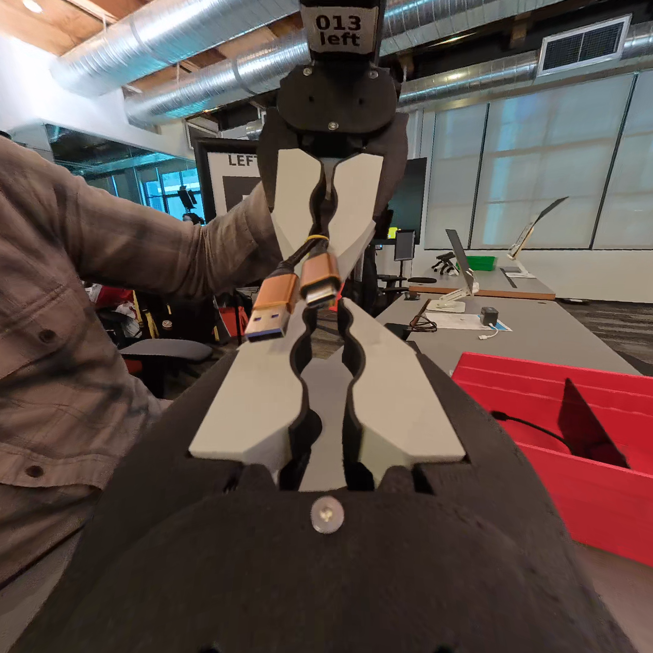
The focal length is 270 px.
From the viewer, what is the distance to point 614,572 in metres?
0.239

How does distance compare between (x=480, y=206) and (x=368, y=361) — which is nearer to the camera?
(x=368, y=361)

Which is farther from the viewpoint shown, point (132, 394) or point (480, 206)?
point (480, 206)

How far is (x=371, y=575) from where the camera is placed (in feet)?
0.140

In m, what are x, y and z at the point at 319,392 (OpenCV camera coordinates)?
(-0.013, 0.127, 0.524)

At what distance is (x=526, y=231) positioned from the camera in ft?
6.132

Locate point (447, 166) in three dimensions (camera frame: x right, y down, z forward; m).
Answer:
(1.860, -2.469, 4.227)

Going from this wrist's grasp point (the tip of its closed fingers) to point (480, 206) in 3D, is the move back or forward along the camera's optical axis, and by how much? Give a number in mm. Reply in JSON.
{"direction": "forward", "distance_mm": 4044}

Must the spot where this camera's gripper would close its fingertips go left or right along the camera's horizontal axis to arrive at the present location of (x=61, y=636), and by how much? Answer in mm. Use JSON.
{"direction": "left", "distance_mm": 37}

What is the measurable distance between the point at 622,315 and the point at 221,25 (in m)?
5.233

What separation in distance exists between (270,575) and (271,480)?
0.017 metres

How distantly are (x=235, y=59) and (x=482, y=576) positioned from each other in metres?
4.365

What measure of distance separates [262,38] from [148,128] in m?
2.284

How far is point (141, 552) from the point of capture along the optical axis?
45 mm

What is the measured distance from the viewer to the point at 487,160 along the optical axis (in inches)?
157.58

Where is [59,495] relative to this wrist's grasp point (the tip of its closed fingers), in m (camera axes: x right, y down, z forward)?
(-0.245, 0.170, 0.099)

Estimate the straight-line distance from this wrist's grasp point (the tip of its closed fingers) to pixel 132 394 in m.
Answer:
0.388

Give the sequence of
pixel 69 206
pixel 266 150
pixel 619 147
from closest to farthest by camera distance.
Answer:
pixel 266 150 < pixel 69 206 < pixel 619 147

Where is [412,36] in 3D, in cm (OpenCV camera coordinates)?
(76.2, -258.3, 244.0)

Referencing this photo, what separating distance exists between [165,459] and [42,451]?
0.320m

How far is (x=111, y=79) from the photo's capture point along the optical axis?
3.158 metres

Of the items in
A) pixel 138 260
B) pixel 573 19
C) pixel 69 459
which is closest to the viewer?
pixel 69 459

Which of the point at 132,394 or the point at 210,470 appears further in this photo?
the point at 132,394

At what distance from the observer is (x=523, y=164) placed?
383.8 cm

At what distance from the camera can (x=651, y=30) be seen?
253.8cm

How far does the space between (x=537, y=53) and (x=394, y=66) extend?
1683 mm

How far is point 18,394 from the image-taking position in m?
0.266
